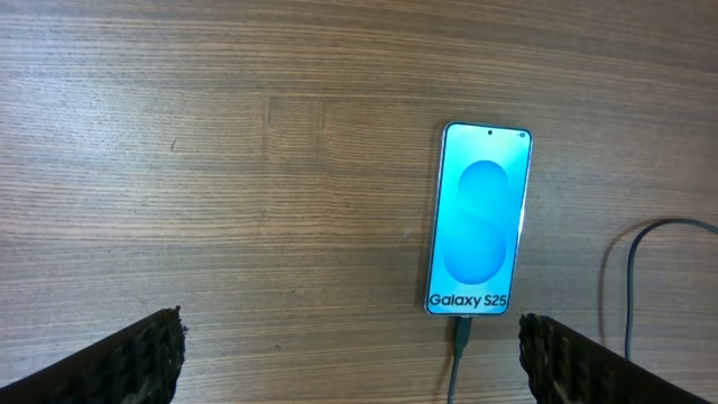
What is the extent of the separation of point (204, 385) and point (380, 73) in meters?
0.255

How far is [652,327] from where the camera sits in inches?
12.93

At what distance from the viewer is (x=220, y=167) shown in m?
0.242

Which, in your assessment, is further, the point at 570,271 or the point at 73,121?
the point at 570,271

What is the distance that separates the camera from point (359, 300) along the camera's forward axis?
0.273 metres

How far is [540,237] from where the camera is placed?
0.963 ft

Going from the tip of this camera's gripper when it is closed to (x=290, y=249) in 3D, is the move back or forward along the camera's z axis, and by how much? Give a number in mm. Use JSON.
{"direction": "forward", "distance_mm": 163}

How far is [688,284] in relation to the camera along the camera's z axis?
1.078 ft

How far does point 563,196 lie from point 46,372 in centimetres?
32.0

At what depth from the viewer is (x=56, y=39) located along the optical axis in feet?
0.708

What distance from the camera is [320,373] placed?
275 mm

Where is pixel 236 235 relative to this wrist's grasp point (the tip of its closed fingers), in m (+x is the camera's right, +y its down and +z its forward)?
(-0.084, -0.012, 0.155)

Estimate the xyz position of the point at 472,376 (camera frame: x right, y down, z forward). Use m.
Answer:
(0.094, 0.144, 0.300)

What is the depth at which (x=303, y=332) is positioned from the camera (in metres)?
0.268

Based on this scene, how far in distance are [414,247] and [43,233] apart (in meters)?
0.247

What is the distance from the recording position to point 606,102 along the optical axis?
0.288 m

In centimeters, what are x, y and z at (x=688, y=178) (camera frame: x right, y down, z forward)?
(28.6, -2.1, 31.3)

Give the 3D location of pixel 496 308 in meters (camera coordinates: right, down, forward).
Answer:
(0.107, 0.082, 0.284)

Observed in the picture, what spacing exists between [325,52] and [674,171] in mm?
309

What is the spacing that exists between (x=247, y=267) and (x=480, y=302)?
0.582 feet

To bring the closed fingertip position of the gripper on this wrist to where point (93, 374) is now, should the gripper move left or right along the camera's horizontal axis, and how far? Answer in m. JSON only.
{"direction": "left", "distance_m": 0.047}

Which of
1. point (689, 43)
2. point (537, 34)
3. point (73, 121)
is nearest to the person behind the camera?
point (73, 121)

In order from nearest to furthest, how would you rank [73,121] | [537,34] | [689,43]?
[73,121] → [537,34] → [689,43]

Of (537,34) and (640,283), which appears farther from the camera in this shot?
(640,283)

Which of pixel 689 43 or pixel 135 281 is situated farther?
pixel 689 43

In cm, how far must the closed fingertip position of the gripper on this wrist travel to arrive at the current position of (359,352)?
20.0

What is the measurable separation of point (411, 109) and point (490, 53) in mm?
73
